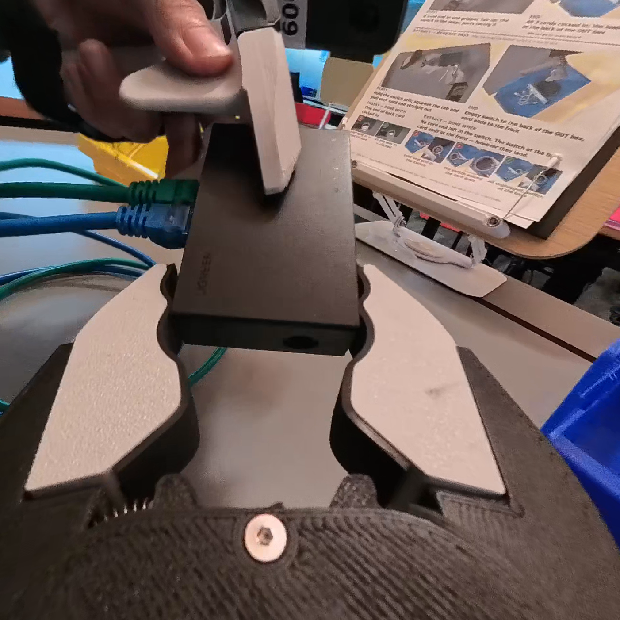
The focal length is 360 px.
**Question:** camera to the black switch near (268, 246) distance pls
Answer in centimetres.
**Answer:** 11.1 cm.

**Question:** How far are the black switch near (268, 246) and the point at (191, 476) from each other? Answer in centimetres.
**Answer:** 13.0 cm.

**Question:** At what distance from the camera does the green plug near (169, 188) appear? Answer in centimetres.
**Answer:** 12.6 cm.

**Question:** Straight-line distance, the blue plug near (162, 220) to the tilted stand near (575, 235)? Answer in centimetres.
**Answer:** 40.7 cm.

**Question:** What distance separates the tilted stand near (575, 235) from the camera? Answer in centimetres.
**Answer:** 38.4 cm.

